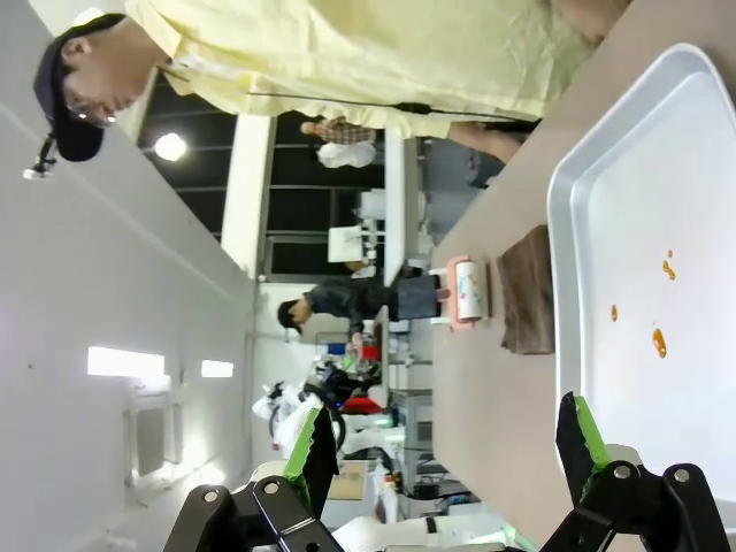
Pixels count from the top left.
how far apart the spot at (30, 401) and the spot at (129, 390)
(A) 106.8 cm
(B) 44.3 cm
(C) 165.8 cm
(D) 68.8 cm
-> (A)
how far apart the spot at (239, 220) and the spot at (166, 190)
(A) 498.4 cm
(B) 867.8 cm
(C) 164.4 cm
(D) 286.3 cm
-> (D)
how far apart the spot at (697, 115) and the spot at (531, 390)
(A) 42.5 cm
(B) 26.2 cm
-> (A)
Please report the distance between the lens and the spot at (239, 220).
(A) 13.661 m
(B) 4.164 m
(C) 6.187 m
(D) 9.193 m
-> (C)
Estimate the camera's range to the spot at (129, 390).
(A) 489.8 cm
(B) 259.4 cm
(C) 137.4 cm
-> (B)
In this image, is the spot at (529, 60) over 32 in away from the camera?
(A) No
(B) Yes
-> (A)
